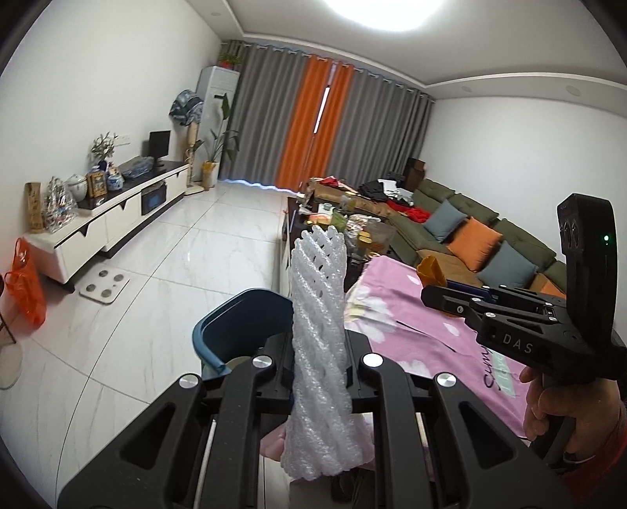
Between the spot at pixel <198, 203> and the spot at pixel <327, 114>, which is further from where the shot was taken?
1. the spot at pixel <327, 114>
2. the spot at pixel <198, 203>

1

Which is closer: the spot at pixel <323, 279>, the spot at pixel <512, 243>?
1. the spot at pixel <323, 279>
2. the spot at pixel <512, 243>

1

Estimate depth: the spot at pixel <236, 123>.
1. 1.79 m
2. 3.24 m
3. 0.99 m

2

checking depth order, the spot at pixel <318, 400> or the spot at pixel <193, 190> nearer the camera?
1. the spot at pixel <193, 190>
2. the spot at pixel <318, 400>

2

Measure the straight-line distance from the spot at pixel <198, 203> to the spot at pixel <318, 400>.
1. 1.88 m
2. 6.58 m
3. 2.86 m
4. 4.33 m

3

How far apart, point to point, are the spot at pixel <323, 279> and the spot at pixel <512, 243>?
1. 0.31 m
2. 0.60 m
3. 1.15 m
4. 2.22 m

4

